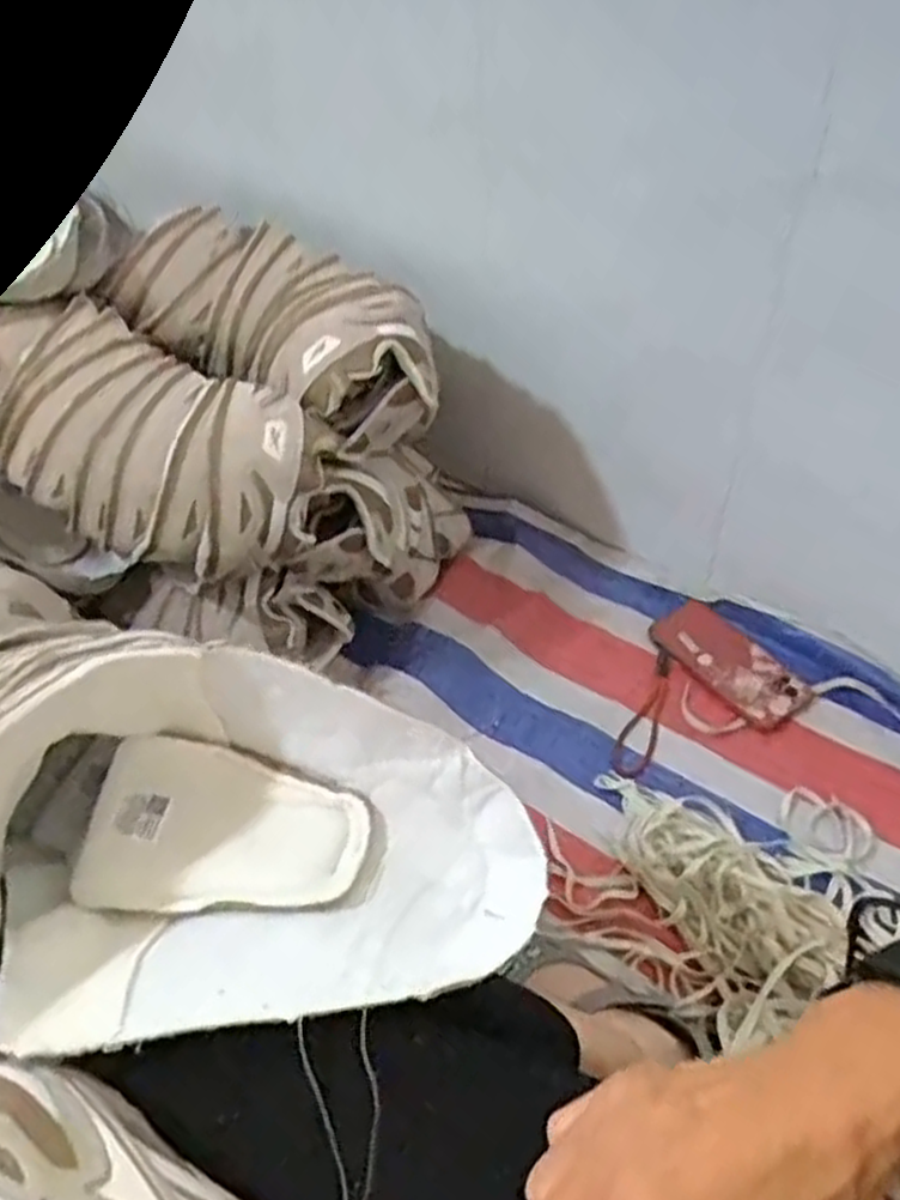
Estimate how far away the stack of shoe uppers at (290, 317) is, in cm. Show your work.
Edge pixels: (135, 241), (439, 407)
True size across the line of sight: about 32.6 cm
Size in pixels = sqrt((439 - 135)^2 + (407 - 241)^2) = 346 px
Focal length: about 910 px
Depth = focal length * true size / size in pixels = 910 * 32.6 / 346 = 85.7 cm
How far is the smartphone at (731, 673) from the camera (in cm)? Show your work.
Edge pixels: (668, 614), (792, 717)
True size across the line of sight: about 16.5 cm
Size in pixels = sqrt((792 - 668)^2 + (717 - 614)^2) = 161 px
Depth = focal length * true size / size in pixels = 910 * 16.5 / 161 = 93.3 cm
